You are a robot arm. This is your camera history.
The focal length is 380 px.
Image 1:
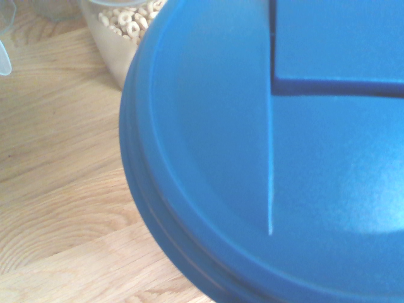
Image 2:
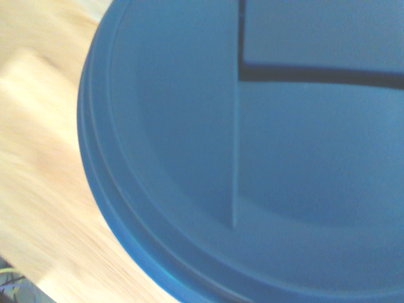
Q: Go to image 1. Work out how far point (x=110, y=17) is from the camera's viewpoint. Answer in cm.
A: 27.3
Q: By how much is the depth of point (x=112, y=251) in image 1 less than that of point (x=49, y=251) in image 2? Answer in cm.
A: 17.2
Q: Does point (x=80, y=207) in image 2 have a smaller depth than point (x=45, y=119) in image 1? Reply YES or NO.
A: NO.
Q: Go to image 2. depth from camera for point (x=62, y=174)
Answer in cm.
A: 46.8
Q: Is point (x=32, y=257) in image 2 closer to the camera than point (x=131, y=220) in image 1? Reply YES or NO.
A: NO.
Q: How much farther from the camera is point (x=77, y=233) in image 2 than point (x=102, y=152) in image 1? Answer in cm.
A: 14.4
